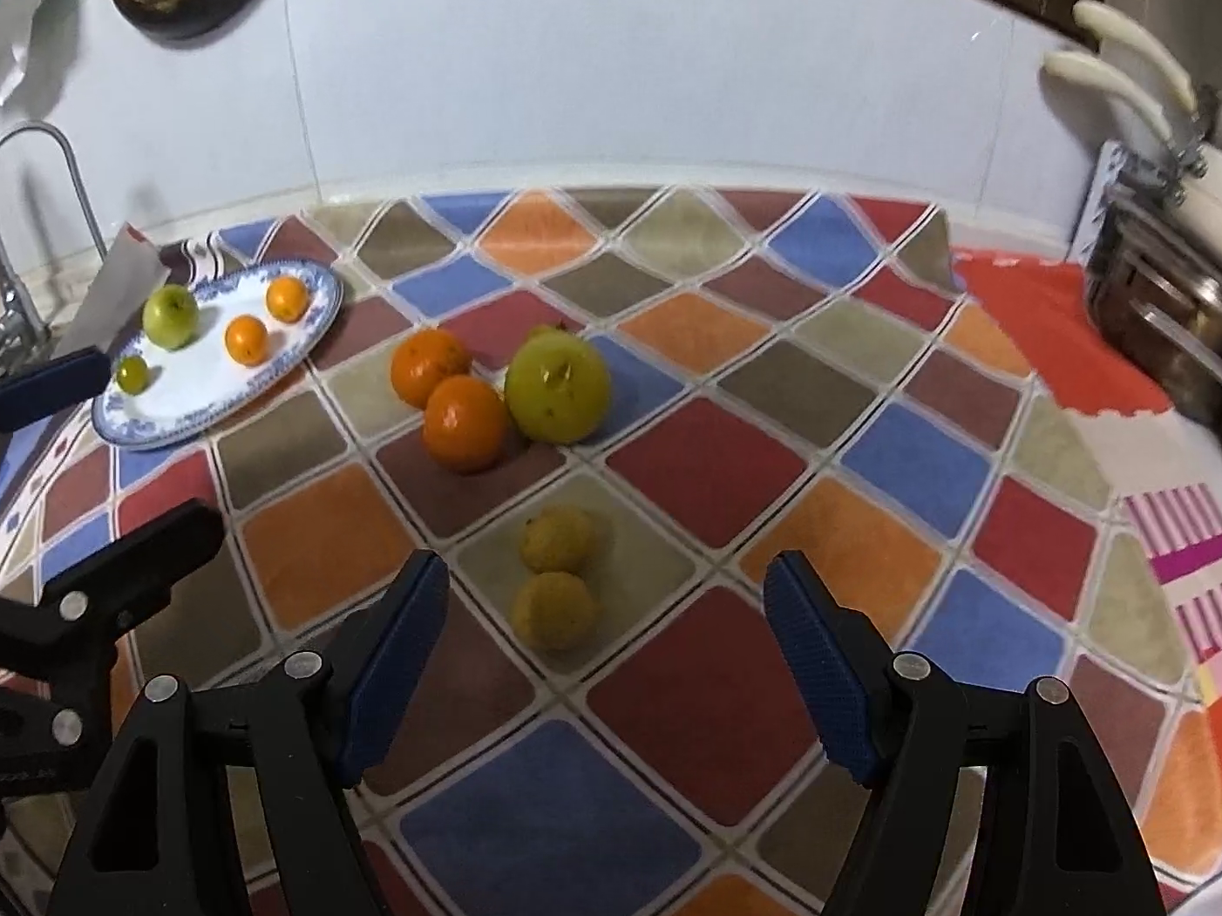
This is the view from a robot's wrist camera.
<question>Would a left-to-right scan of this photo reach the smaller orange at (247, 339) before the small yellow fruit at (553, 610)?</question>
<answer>yes</answer>
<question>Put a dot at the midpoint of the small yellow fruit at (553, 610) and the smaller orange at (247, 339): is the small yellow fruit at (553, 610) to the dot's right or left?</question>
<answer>right</answer>
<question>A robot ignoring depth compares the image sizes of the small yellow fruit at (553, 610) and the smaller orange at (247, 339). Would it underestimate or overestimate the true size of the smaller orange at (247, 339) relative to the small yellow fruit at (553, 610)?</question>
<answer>underestimate</answer>
